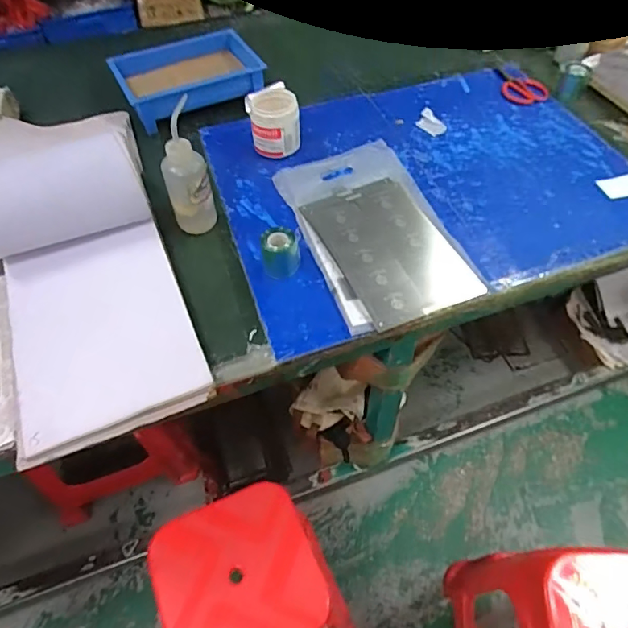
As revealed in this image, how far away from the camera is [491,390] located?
155.6 centimetres

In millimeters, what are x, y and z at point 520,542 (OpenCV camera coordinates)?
(546, 604, 1312)

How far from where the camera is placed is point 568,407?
1.523 meters

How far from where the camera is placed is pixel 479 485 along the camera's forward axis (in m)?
1.398

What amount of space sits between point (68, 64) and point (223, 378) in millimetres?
1200

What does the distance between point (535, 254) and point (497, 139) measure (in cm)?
33.5

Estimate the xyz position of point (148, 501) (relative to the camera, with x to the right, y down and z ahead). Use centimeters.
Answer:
(-47.4, 53.9, 142.1)

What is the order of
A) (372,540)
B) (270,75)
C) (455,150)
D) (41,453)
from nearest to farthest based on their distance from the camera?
(41,453)
(455,150)
(270,75)
(372,540)

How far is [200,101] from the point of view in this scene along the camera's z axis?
3.634 feet

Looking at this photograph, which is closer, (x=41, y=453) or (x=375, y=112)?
(x=41, y=453)

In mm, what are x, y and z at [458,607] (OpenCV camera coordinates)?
(326, 662, 1119)

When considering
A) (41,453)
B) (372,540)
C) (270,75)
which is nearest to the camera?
(41,453)

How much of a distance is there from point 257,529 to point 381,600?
0.522 m

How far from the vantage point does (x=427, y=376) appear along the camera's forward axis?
5.381ft

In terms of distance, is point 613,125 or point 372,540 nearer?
point 613,125

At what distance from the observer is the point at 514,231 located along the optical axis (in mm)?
895

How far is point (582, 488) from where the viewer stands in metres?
1.386

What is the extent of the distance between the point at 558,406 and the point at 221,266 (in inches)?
46.76

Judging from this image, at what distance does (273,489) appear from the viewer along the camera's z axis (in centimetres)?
93.1

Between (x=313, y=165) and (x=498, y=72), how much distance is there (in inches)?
22.05

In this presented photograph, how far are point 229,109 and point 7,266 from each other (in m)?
0.607

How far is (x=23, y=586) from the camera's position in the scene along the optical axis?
1.208 m

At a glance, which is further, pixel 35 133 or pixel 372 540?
pixel 372 540
